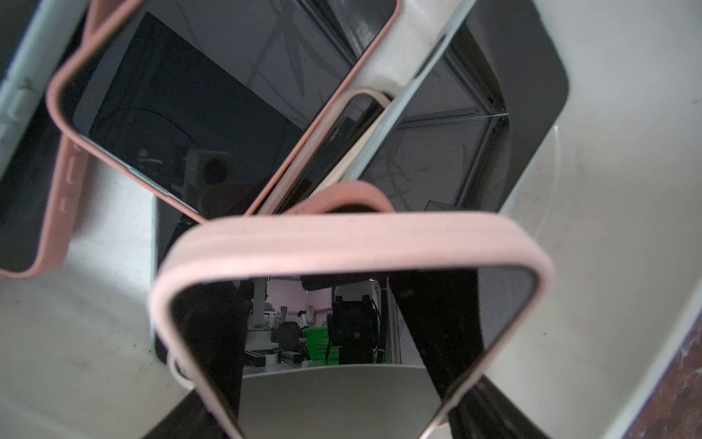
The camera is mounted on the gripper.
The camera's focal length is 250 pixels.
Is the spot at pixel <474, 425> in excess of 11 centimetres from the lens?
no

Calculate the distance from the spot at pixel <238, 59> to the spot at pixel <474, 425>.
Just about 13.7 centimetres.

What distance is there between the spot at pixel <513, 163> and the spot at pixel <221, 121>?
13.5 centimetres

